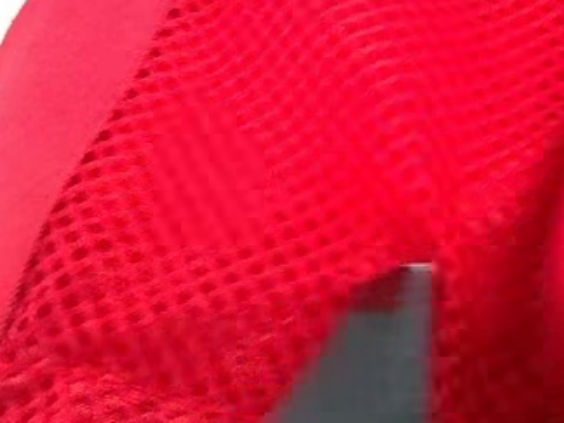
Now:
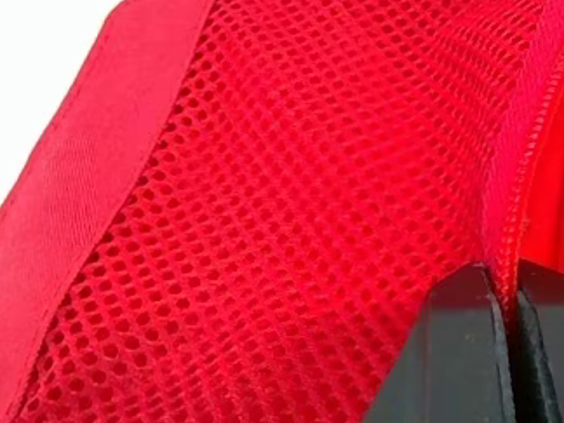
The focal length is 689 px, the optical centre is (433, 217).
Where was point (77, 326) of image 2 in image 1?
[80, 239]
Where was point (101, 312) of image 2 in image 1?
[110, 224]
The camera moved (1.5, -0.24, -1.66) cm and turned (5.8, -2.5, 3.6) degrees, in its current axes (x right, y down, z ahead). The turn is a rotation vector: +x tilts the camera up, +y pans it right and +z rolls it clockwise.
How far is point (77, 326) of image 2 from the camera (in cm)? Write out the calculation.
Match in image 1: (80, 239)
Lens distortion: small
Corrected for the turn = (80, 239) rotated by (-5.8, 2.5, -3.6) degrees = (118, 329)
Shift in x = 118 - 77 = 41 px
Pixels from centre = 118 - 433 = -315 px
Depth = (focal length * move right - pixels from centre * move ahead) / shift = (689 * 1.5 - (-315) * (-1.66)) / 41 = (1033.5 - 522.9) / 41 = 510.6 / 41 = 12.5 cm
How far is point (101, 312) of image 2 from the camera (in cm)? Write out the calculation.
Match in image 1: (110, 224)
Lens distortion: small
Corrected for the turn = (110, 224) rotated by (-5.8, 2.5, -3.6) degrees = (147, 312)
Shift in x = 147 - 101 = 46 px
Pixels from centre = 147 - 433 = -286 px
Depth = (focal length * move right - pixels from centre * move ahead) / shift = (689 * 1.5 - (-286) * (-1.66)) / 46 = (1033.5 - 474.76) / 46 = 558.74 / 46 = 12.1 cm
